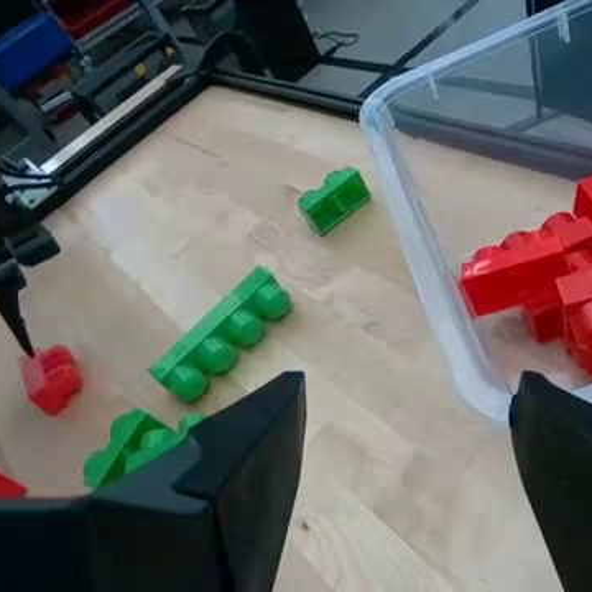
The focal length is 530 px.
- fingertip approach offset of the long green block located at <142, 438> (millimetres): 232
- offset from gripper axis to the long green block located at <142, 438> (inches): 6.8 to the left; 7.0 down
